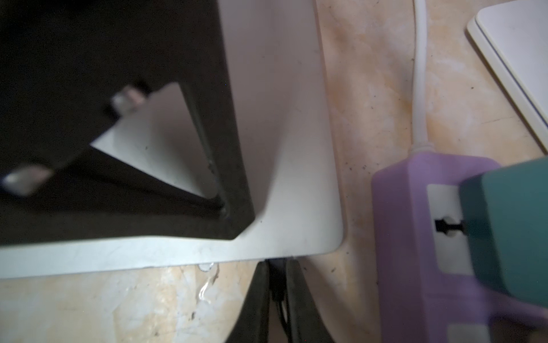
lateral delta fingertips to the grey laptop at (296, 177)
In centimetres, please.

Right: 1.0 centimeters.

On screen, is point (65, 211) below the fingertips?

No.

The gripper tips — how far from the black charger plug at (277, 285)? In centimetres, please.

0.3 centimeters.

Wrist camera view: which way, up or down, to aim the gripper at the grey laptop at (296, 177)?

Up.

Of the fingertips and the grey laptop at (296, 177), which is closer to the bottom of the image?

The fingertips.

